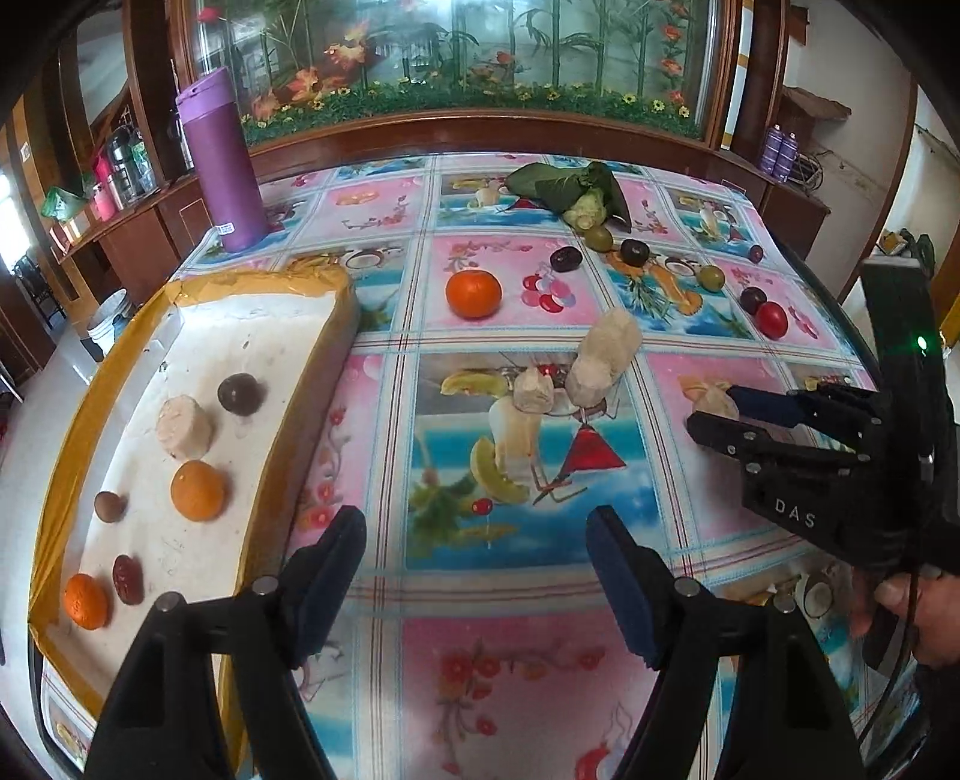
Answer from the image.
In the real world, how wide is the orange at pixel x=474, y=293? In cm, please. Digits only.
3.5
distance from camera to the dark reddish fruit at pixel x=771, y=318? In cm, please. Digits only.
22.5
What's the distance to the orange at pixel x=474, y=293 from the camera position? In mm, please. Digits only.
219
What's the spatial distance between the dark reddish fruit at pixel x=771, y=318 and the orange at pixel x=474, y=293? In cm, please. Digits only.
24.7
